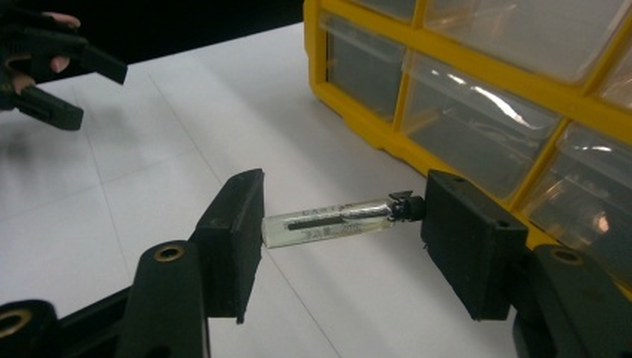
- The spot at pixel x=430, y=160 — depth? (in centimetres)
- ~28.3 centimetres
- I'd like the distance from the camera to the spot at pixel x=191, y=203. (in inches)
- ~11.0 inches
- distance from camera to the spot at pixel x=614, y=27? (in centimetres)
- ~15.5 centimetres
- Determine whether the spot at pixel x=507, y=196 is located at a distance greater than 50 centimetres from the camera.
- no
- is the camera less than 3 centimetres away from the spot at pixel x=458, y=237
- no
